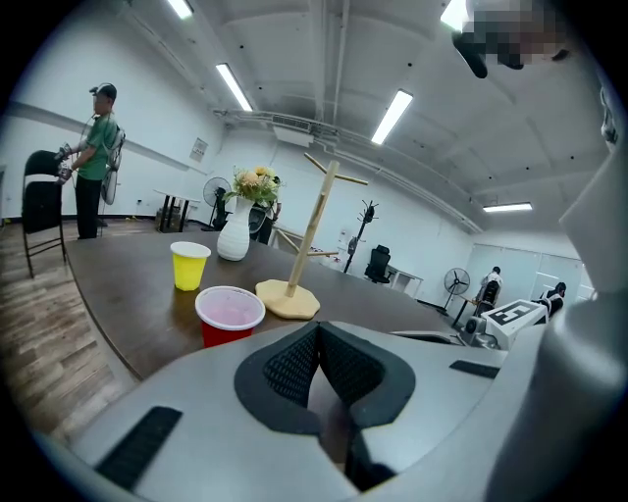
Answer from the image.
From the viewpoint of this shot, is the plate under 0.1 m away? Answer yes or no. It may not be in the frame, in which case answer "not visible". not visible
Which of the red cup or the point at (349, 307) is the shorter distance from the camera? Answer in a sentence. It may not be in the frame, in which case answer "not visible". The closer one is the red cup.
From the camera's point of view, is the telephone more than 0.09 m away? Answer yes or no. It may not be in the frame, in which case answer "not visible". not visible
